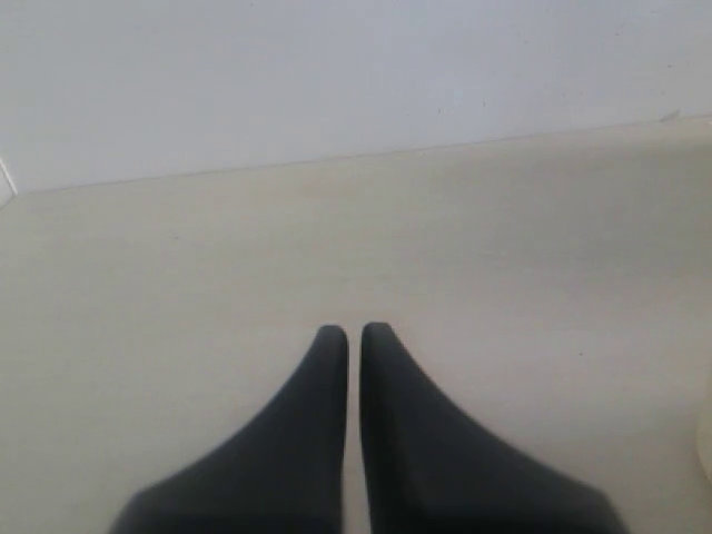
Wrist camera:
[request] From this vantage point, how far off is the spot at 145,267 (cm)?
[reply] 52.4 centimetres.
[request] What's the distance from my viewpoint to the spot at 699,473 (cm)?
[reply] 28.2 centimetres.
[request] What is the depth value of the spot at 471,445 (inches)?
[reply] 2.8 inches.
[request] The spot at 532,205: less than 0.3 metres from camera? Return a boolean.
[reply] False
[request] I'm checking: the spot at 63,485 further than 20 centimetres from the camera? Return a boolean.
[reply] True
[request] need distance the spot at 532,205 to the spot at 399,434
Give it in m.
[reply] 0.496 metres.
